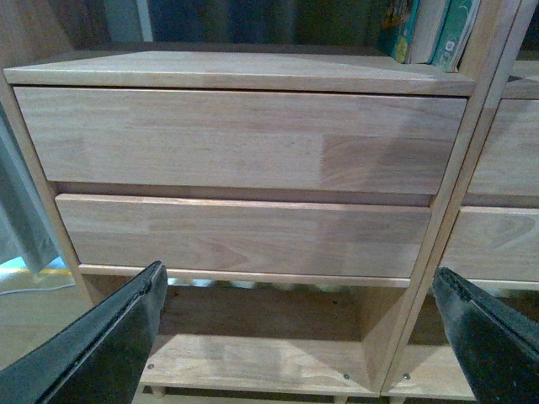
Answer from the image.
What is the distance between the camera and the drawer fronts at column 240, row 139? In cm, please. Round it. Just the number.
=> 42
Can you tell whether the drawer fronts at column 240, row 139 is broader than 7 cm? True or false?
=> true
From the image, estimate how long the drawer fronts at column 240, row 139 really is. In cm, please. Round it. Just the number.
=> 54
